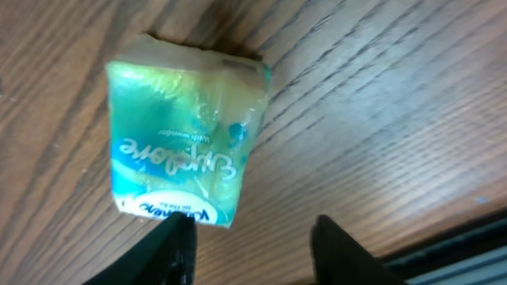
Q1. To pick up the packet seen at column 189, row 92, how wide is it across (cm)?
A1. 4.8cm

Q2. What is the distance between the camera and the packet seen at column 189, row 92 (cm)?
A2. 9.0cm

